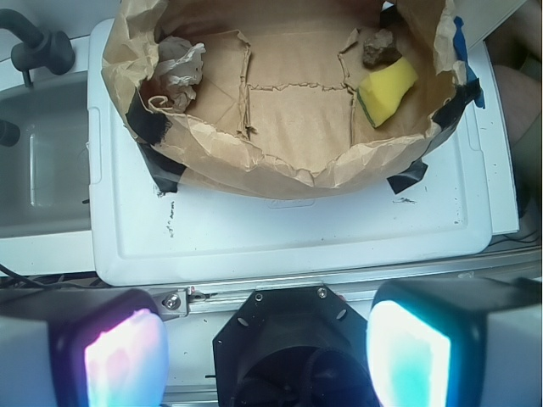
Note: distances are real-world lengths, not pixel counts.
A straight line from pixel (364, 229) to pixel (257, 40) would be 23.0 cm long.
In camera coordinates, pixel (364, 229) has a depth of 28.4 cm.
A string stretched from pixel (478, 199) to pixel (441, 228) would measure 5.4 cm.
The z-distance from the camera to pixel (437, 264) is 28.2 cm.
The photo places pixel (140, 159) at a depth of 29.2 cm.
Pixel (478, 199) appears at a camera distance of 28.4 cm.
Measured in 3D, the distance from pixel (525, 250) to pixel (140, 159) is 43.4 cm.
